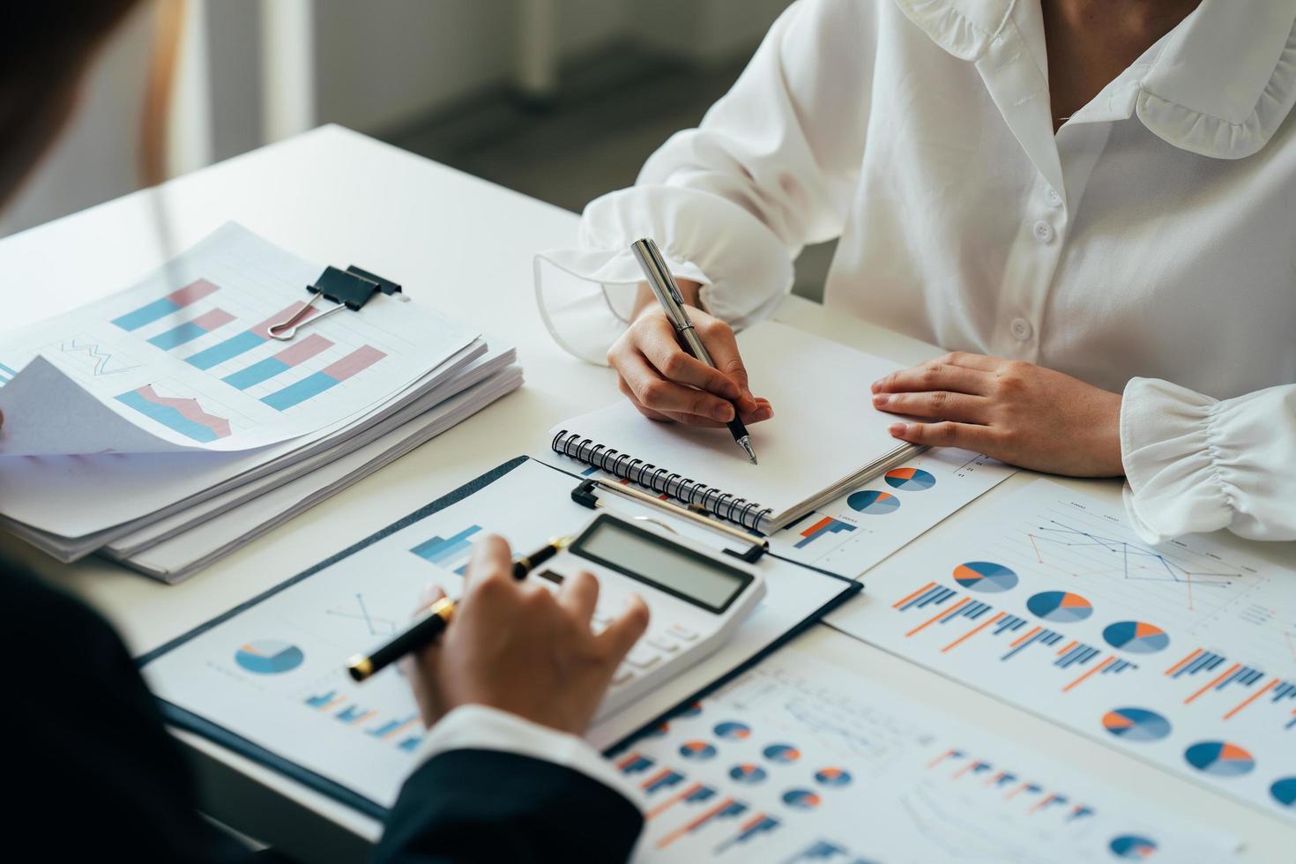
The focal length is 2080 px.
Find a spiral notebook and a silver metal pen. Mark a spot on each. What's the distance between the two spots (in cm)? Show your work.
Spiral notebook: pixel (785, 443), depth: about 106.4 cm
Silver metal pen: pixel (681, 323), depth: about 110.7 cm
Difference in the image plane: about 8.3 cm
Depth difference = 110.7 - 106.4 = 4.3 cm
Total distance = sqrt(difference in the image plane^2 + depth difference^2) = sqrt(8.3^2 + 4.3^2) = 9.3 cm
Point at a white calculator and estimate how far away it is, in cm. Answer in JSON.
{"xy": [669, 593], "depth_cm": 93.5}
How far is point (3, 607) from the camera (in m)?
0.788
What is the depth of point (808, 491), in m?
1.022
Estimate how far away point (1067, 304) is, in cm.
118.6
